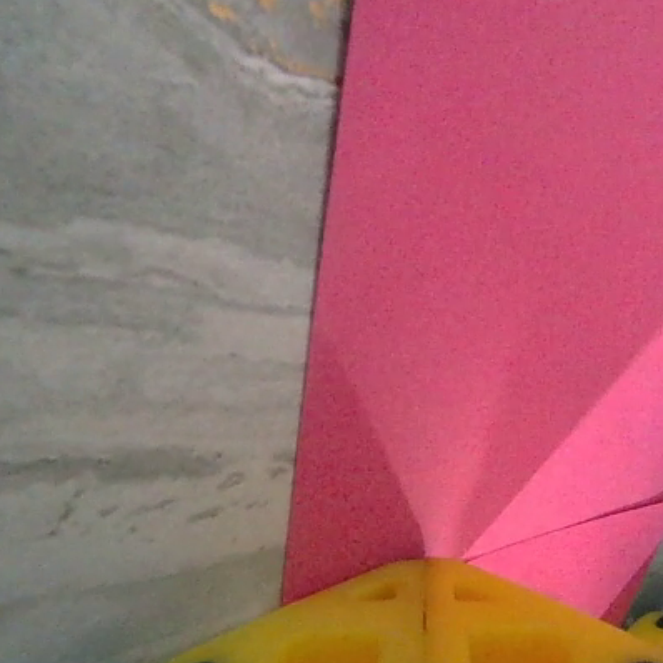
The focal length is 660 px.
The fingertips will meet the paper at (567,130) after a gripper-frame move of 2 centimetres to the right, 6 centimetres up and 1 centimetre forward.
